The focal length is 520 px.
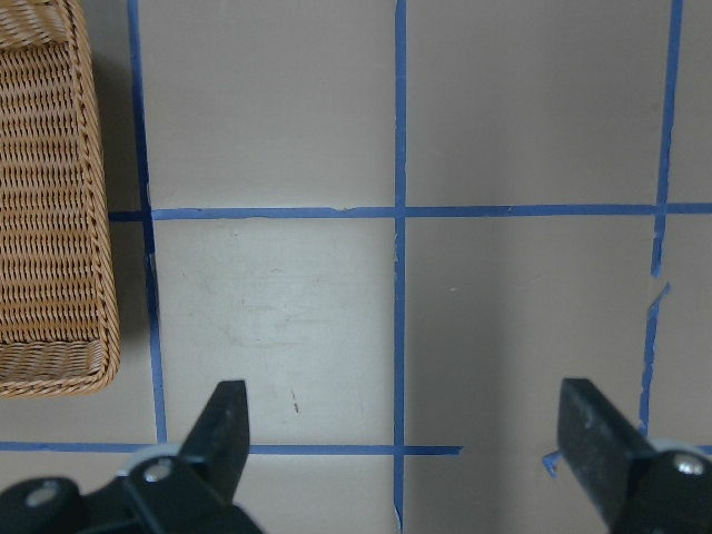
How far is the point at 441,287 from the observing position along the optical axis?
48.8cm

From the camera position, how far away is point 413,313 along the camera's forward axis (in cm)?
49.2

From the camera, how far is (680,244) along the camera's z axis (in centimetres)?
47.7

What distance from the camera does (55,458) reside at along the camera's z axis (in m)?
0.525

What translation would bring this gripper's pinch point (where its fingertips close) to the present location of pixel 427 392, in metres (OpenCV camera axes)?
(0.049, 0.084, 0.345)

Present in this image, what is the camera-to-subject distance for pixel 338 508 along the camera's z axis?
0.526m

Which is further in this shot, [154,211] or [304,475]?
[304,475]

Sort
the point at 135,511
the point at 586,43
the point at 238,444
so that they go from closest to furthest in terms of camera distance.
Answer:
the point at 135,511 → the point at 238,444 → the point at 586,43

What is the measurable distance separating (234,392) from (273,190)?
1.188 feet

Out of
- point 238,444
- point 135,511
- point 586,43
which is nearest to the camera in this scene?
point 135,511

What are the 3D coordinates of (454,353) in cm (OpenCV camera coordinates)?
(8.5, 8.4, 49.8)

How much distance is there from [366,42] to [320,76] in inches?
1.93

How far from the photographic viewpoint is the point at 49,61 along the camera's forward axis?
452mm

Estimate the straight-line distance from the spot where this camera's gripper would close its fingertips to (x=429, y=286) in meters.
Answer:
0.333

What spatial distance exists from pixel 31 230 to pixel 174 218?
0.127 metres

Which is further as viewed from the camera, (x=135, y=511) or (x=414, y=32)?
(x=414, y=32)

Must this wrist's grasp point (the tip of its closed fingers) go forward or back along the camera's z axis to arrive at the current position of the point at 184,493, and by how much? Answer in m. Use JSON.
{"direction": "back", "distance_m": 0.067}

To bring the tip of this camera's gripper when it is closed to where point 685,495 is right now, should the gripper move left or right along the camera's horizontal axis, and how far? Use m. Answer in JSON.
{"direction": "right", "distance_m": 0.044}

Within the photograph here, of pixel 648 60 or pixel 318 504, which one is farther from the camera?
pixel 318 504

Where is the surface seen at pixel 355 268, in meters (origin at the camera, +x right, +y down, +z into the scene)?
(-0.009, 0.003, 0.487)

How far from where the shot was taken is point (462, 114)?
46.3cm

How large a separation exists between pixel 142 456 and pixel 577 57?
55.8 cm

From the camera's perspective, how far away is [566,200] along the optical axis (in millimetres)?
473

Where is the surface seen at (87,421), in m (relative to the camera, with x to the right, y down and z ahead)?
(-0.277, 0.156, 0.518)

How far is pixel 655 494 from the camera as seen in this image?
89 mm

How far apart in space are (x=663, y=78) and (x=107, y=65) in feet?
1.615

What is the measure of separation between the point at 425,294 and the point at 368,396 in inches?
4.53
